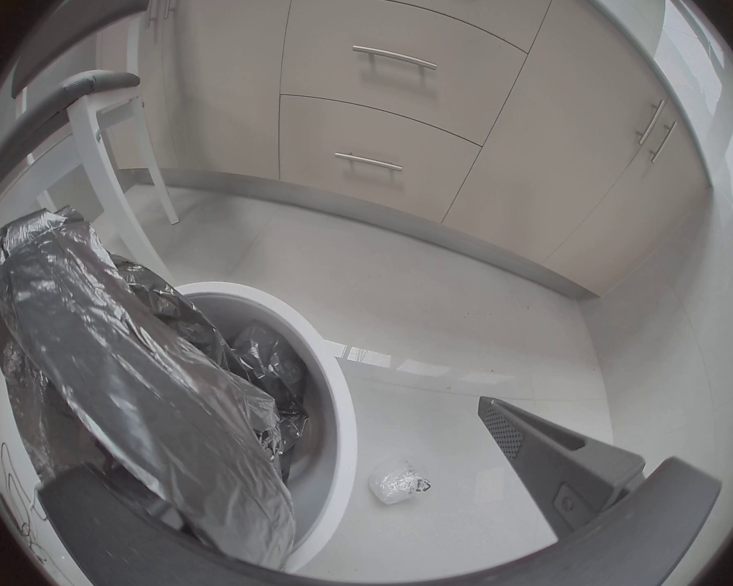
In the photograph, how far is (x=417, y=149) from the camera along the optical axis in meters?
0.400

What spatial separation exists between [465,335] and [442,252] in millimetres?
287

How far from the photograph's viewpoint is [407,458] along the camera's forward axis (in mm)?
312

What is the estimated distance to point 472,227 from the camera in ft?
1.713

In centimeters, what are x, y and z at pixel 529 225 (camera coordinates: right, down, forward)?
(43.8, -18.3, 47.1)

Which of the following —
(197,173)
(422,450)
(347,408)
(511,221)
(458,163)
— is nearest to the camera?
(347,408)

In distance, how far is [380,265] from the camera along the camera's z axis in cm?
55.7

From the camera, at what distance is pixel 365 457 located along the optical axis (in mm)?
303

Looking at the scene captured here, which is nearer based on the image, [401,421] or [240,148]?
[401,421]

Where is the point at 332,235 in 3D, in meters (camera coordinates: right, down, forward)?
(-0.096, -0.163, 0.589)

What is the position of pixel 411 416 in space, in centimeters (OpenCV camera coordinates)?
(8.4, 23.1, 35.7)

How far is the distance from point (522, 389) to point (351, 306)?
0.474m

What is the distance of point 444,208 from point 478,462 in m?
0.581

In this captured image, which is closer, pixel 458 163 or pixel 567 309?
pixel 458 163

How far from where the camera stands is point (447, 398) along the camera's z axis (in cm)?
38.9

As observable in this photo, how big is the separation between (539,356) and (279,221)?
864 millimetres

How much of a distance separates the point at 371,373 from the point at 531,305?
60.8cm

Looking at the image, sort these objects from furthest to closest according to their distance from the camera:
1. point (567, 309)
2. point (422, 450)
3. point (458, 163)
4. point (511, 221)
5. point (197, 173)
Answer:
point (567, 309) > point (197, 173) > point (511, 221) > point (458, 163) > point (422, 450)

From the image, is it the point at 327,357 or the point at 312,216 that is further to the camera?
the point at 312,216

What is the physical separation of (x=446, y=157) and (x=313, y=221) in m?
0.401

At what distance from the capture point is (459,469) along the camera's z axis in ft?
1.013

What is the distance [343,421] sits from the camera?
0.128 meters

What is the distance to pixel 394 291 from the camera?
20.41 inches
